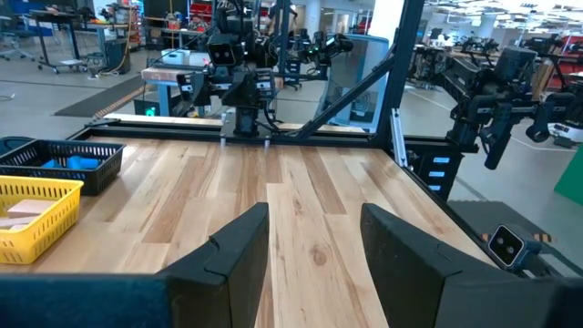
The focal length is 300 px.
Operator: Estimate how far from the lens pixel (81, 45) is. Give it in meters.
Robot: Somewhere near 4.330 m.
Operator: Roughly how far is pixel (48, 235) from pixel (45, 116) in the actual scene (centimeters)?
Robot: It's about 337.9 cm.
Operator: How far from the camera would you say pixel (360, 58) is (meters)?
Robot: It's roughly 1.984 m from the lens.
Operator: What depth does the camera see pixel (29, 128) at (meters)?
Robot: It's about 2.569 m away.
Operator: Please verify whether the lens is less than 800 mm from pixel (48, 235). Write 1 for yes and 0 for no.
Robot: 1
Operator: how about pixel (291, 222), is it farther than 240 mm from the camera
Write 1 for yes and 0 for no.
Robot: 1
